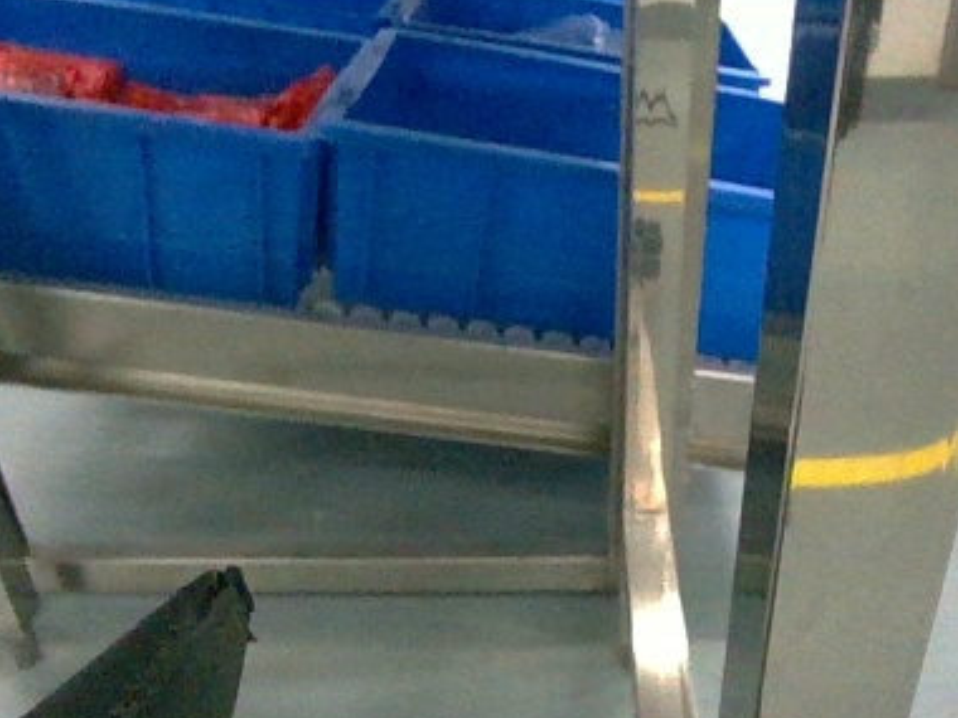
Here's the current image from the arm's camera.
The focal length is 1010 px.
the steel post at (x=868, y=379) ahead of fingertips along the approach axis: 9 cm
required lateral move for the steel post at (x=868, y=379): right
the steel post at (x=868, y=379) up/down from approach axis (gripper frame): 3 cm down
